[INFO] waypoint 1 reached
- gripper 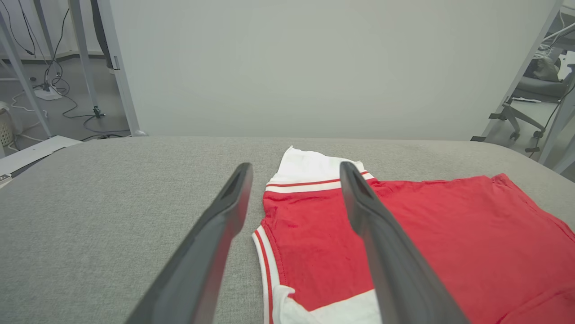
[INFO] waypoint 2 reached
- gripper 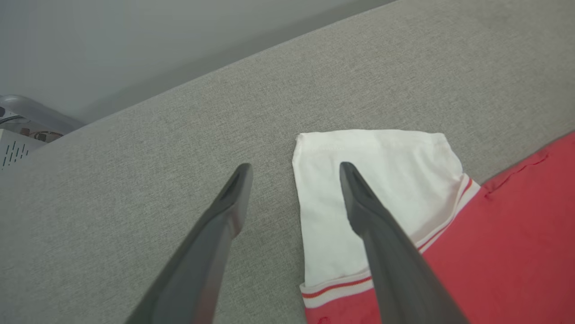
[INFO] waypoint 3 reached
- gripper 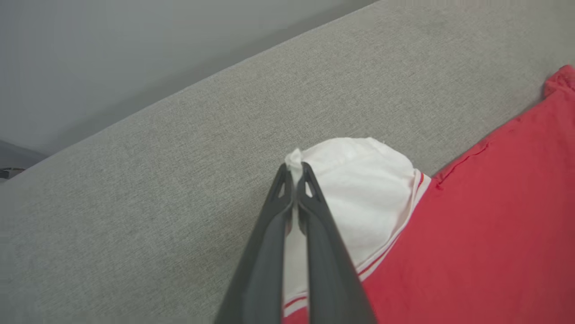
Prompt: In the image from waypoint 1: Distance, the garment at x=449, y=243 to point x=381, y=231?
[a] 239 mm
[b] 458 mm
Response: [a]

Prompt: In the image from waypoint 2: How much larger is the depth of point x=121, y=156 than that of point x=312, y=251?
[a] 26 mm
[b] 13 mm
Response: [a]

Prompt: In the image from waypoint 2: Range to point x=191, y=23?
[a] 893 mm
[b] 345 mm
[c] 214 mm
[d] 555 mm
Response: [b]

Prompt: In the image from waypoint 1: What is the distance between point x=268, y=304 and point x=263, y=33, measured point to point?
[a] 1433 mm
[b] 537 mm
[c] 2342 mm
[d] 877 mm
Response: [b]

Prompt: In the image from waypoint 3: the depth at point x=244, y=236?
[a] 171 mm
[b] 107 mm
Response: [a]

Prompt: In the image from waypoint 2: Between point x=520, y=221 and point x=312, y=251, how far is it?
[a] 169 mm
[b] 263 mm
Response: [a]

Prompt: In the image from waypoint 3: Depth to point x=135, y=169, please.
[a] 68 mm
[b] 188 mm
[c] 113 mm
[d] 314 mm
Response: [b]

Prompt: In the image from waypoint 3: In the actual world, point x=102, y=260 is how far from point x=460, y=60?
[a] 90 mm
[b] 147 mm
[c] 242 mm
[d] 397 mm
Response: [d]

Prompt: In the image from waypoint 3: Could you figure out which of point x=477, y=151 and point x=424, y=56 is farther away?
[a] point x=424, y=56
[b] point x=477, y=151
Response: [a]

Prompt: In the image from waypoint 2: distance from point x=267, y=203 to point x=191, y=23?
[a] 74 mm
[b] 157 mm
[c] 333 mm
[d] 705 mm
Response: [c]

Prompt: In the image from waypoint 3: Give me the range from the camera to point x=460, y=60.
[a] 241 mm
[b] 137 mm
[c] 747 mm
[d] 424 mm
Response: [a]

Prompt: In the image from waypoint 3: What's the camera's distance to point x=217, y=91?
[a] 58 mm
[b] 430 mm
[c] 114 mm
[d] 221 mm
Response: [d]

